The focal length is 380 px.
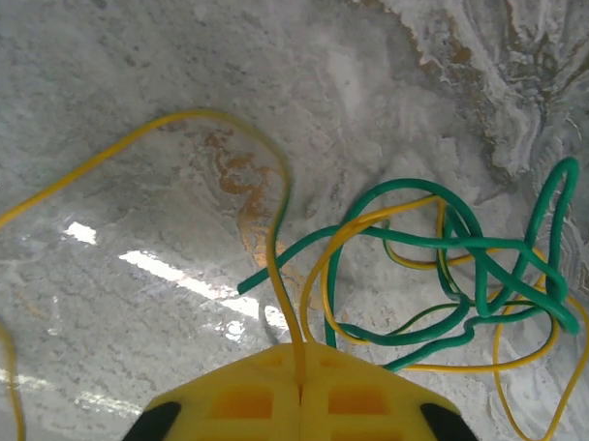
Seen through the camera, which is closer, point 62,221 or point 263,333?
point 62,221

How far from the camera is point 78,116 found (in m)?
0.089

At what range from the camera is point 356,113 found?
10.8 cm

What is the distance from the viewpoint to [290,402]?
0.210ft

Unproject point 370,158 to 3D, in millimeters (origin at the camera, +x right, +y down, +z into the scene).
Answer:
(23, -19, 115)

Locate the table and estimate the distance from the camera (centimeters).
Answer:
(96, 67), 8.5 centimeters

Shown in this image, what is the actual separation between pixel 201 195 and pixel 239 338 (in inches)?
2.10

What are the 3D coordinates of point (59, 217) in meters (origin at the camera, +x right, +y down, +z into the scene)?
(-0.060, -0.001, 0.097)

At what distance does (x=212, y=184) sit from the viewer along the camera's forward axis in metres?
0.105

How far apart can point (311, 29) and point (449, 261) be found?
0.315 ft

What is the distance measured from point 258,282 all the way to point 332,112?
0.187 ft

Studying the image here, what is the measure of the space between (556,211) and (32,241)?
17.7 cm

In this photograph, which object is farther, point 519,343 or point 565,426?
point 565,426

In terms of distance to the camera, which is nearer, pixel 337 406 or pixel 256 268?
pixel 337 406

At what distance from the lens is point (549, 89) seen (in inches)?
4.87

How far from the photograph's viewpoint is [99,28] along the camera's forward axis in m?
0.083

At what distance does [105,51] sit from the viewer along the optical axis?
0.085 metres

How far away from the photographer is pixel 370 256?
13.1 cm
